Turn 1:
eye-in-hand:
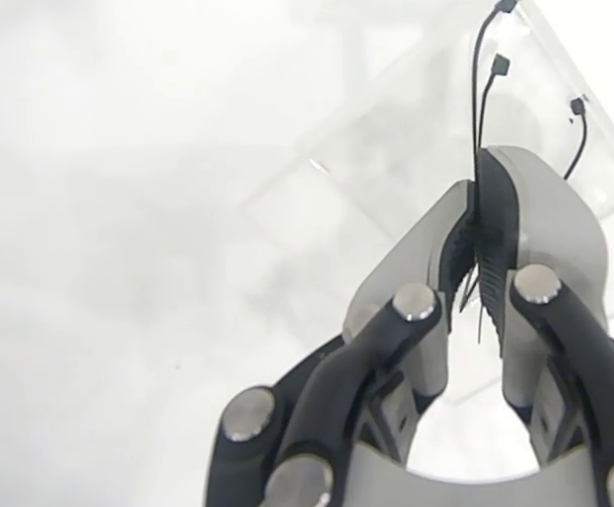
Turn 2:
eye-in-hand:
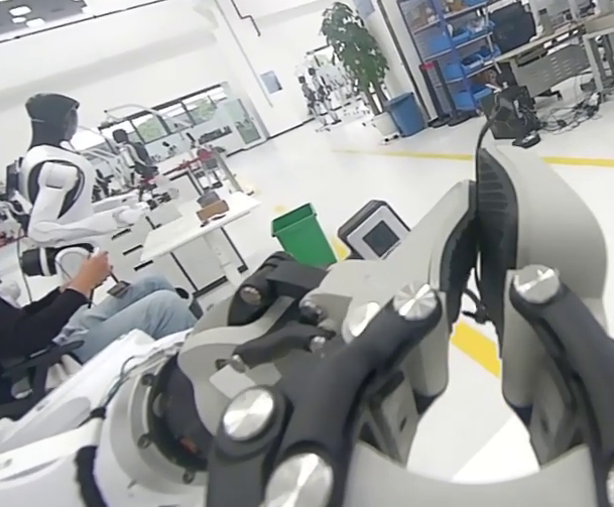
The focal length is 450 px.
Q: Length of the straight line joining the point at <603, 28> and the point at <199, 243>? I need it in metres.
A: 3.452 meters
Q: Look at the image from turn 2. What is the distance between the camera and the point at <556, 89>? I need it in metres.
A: 3.749 meters
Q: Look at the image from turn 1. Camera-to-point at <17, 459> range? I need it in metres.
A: 0.304 meters
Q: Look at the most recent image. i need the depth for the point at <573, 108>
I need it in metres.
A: 3.323 meters
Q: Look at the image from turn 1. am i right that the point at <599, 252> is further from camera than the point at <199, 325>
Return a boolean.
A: false
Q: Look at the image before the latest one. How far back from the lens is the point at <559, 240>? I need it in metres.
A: 0.084 meters
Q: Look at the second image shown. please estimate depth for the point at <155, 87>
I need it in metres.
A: 7.822 meters
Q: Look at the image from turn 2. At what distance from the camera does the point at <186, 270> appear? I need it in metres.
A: 3.107 meters
